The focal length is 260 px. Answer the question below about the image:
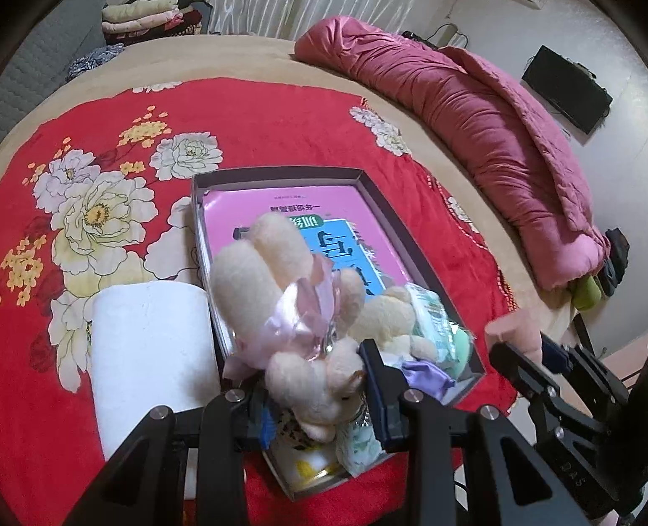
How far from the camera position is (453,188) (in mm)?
498

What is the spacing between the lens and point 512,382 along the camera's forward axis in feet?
0.351

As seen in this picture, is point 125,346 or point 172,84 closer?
point 125,346

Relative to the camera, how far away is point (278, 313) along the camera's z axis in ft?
0.254

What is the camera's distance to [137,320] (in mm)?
112

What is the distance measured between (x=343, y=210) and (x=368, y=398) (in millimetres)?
262

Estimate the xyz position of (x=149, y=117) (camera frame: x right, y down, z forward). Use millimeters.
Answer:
(-312, -269, 329)

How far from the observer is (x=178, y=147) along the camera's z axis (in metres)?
0.311

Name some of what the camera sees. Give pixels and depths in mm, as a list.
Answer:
- cream plush rabbit [286,306]: 79 mm
- red floral blanket [261,117]: 408 mm
- white folded towel [151,344]: 110 mm
- shallow box [388,218]: 318 mm

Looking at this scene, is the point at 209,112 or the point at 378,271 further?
the point at 209,112

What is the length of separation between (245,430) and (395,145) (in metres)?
0.567

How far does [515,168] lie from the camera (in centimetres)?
45.4

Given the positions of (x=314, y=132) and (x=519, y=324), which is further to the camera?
(x=314, y=132)

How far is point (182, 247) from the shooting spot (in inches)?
9.00

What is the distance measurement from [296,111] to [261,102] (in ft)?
0.247

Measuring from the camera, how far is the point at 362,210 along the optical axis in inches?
13.16

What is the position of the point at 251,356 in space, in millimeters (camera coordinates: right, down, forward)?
(-23, 29, 74)

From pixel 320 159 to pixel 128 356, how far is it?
369 mm
